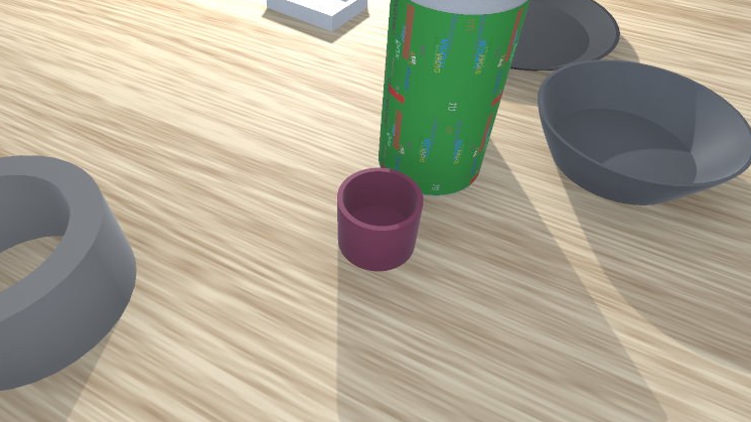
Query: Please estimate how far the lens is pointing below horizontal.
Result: around 48 deg
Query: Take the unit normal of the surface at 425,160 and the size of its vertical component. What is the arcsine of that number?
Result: around 0 deg
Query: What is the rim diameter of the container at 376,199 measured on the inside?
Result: around 0.039 m
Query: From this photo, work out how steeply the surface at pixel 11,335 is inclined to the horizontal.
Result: around 90 deg
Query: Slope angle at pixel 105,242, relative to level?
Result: around 90 deg
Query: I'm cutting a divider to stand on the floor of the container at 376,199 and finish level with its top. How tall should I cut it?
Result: around 0.028 m
